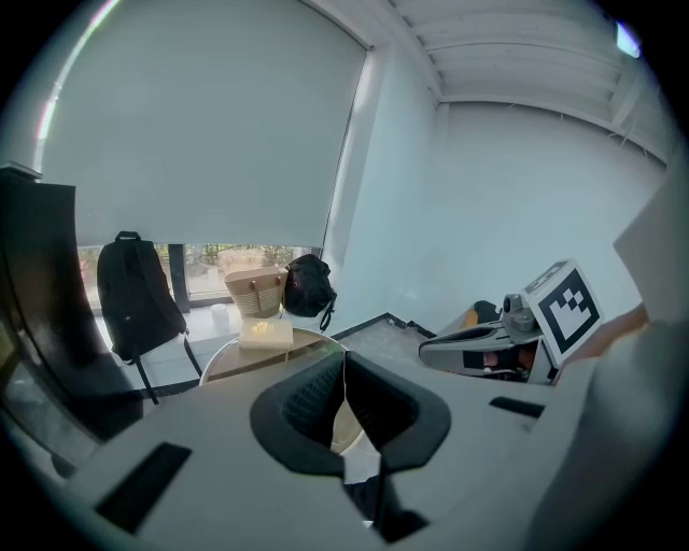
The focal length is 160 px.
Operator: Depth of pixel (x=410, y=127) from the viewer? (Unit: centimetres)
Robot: Estimated at 113 centimetres.
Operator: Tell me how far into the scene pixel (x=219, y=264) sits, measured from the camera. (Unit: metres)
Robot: Estimated at 1.00 metres.
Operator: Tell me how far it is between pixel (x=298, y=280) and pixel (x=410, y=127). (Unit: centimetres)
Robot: roughly 164 centimetres
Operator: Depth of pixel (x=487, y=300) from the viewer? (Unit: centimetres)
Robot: The camera is 133 centimetres from pixel (x=487, y=300).
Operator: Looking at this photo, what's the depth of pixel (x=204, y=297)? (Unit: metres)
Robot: Roughly 0.85 metres.
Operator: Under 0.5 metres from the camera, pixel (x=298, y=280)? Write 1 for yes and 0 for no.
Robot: 0
